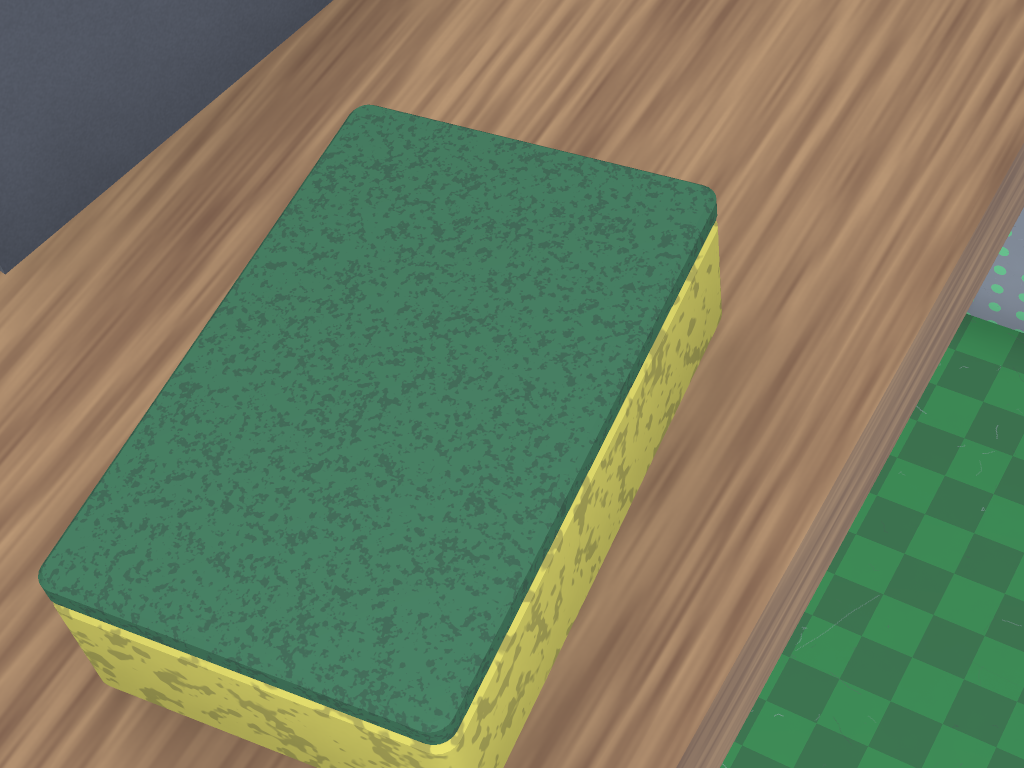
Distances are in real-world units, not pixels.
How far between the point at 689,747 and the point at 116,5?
0.18m

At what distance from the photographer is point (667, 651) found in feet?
0.95

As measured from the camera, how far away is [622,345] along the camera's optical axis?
0.940 ft

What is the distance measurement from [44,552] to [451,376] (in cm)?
8.6

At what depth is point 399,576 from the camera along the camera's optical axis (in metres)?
0.27

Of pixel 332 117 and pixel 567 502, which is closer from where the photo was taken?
pixel 567 502

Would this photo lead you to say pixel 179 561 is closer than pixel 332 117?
Yes

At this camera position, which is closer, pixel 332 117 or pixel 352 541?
pixel 352 541

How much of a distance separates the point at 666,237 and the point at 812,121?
0.243 ft

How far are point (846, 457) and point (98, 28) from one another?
0.544ft

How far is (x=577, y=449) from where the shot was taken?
0.903 ft

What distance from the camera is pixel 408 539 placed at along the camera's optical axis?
0.883ft

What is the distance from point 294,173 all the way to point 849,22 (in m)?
0.12

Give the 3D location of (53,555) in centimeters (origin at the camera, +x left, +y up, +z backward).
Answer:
(7.1, -2.6, -27.5)

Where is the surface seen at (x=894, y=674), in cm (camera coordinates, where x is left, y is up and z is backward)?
(-27.2, -20.6, -126.8)

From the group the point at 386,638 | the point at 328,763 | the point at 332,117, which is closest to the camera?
the point at 386,638

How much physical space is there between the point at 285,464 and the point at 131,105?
0.12m

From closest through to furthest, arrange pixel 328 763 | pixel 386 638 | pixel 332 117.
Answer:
pixel 386 638 → pixel 328 763 → pixel 332 117

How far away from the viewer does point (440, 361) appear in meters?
0.29

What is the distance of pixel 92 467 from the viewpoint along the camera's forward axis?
0.33 m

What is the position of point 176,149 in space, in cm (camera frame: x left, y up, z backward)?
(7.1, 4.9, -37.6)

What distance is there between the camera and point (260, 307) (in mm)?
301

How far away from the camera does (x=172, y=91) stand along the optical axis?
1.224 ft
